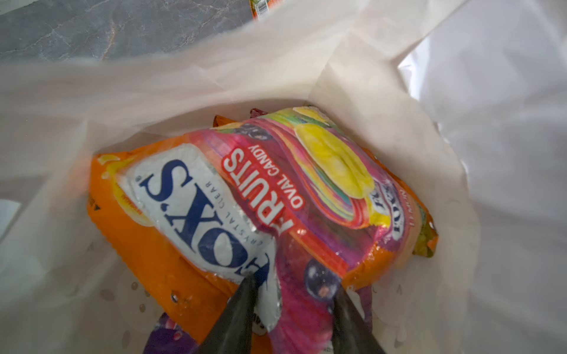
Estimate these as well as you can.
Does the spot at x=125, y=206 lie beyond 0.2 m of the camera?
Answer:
nope
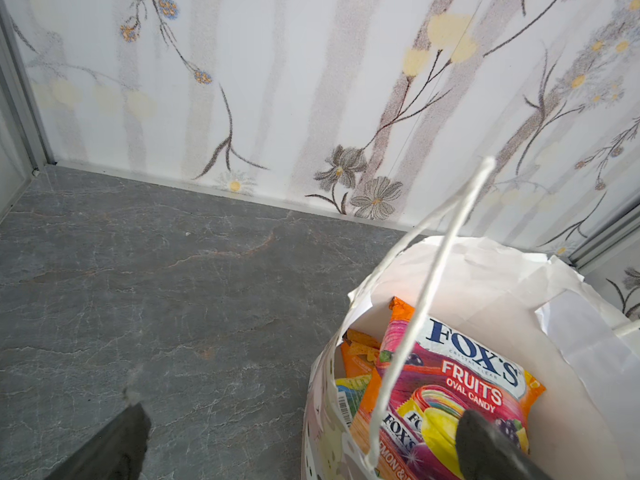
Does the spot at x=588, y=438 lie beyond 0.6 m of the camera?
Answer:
nope
